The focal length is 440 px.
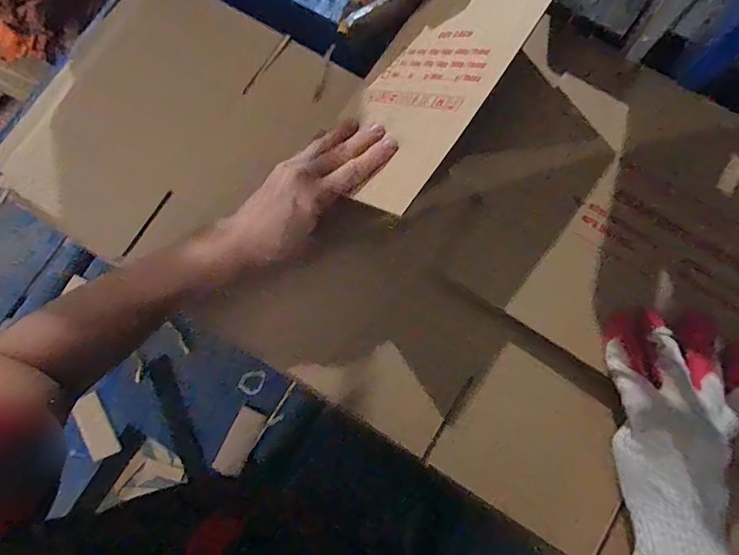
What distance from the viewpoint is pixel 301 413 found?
1.833 ft

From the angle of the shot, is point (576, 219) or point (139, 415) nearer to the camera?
point (576, 219)

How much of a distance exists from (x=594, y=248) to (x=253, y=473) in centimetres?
45.9

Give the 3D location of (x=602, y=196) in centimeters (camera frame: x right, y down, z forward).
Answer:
(20.9, -7.3, 39.6)

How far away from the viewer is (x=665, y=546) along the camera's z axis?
0.983ft

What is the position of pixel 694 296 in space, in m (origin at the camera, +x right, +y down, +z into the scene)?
(0.271, 0.016, 0.370)

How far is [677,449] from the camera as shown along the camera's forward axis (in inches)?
12.19

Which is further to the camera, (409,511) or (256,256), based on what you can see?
(409,511)

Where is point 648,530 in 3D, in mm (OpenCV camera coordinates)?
(196, 178, 310)

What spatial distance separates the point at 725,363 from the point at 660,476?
11.1 centimetres

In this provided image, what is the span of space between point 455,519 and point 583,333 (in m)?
0.300

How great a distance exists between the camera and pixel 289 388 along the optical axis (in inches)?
22.31

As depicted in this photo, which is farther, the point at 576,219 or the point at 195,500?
the point at 195,500

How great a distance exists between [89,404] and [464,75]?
1.868ft

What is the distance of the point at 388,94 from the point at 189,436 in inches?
18.40

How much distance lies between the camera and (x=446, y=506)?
0.534 meters

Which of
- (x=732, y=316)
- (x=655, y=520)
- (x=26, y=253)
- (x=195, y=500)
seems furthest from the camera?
(x=26, y=253)

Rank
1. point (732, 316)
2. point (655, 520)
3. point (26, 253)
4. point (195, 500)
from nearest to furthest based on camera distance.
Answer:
point (655, 520)
point (732, 316)
point (195, 500)
point (26, 253)

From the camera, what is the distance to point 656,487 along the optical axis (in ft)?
1.015

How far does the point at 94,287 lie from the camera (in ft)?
1.147

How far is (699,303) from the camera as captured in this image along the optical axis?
366 mm

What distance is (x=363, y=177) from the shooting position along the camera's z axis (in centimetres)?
34.7

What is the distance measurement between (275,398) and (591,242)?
407 mm
